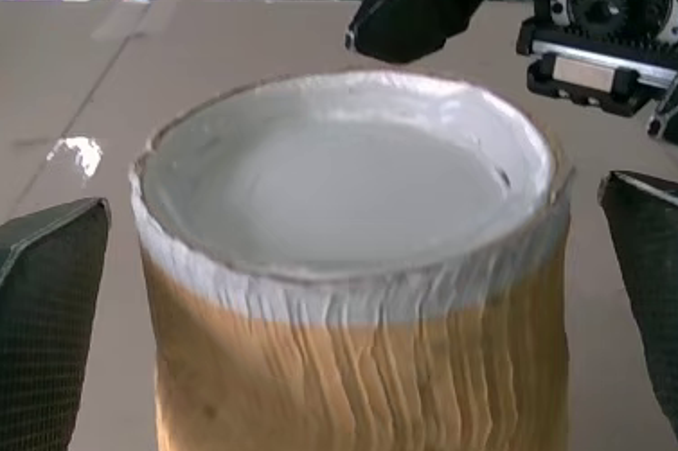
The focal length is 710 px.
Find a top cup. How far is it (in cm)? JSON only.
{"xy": [355, 338], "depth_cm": 7.5}
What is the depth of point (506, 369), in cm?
8.2
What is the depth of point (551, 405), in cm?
9.0
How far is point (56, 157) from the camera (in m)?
0.425
